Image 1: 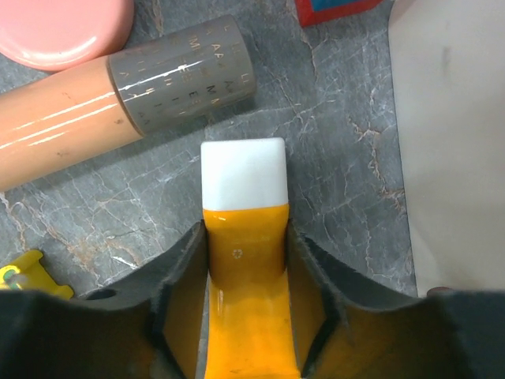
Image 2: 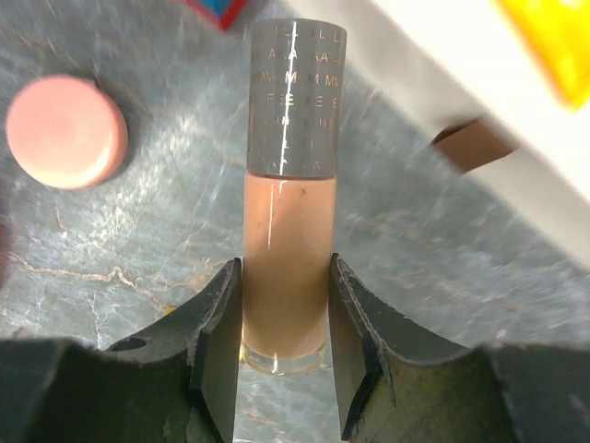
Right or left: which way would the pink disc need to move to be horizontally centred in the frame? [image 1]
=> right
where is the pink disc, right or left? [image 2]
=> left
